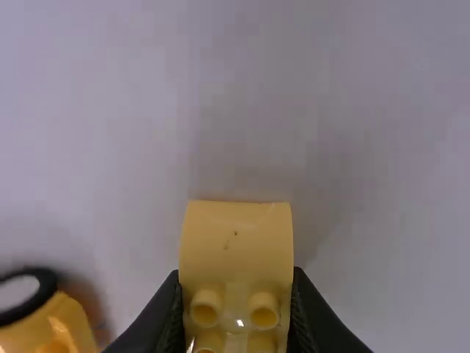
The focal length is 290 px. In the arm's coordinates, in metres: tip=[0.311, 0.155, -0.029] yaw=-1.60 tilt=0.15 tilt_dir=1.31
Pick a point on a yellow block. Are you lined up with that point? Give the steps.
Yellow block: pixel (235, 238)
Going straight down, the gripper lands at: (238, 285)
Offset right in the image ≈ 0.000 m
Offset up in the image ≈ 0.023 m
Image right, in the arm's axes = (cos(yaw), sin(yaw)) = (cos(-1.60), sin(-1.60)) = (-0.029, -1.000)
Image up, in the arm's axes = (-sin(yaw), cos(yaw)) = (1.000, -0.029)
Move = offset right × image right + offset up × image up = 0.000 × (-0.029, -1.000) + 0.023 × (1.000, -0.029) = (0.023, -0.001) m
Target = tip + move = (0.311, 0.155) + (0.023, -0.001) = (0.334, 0.154) m
Length of the move = √(0.023² + (-0.001)²) = 0.023 m
Lined up (within 0.02 m)? 0.023 ≥ 0.02, so no
